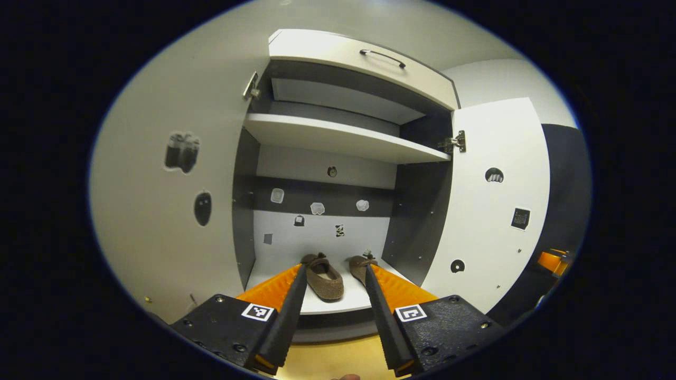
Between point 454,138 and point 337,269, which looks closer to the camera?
point 454,138

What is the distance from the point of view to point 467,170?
30.4 centimetres

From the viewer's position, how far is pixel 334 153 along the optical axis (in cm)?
53.7

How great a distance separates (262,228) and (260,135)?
0.328 m

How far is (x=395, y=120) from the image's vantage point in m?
0.531

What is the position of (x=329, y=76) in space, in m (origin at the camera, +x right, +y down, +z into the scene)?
(-0.018, -0.301, 0.298)

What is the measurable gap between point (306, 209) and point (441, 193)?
41.1cm

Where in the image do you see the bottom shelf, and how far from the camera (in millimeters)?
(338,303), 335 millimeters

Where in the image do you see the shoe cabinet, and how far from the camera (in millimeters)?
(348,142), 375 millimeters

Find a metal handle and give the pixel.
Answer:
(382, 56)

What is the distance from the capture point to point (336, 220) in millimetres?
567

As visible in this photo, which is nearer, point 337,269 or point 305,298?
point 305,298

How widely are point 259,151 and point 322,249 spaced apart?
0.428 m

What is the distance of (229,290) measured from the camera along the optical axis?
17.0cm

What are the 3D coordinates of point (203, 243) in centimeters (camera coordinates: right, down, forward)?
(-13.4, 5.8, 12.3)

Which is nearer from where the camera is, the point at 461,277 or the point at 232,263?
the point at 232,263

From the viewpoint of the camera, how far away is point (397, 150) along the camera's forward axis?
0.379 meters

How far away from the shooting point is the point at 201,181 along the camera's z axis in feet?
0.398

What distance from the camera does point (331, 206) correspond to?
0.558 meters

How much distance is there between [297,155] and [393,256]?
52.2 centimetres
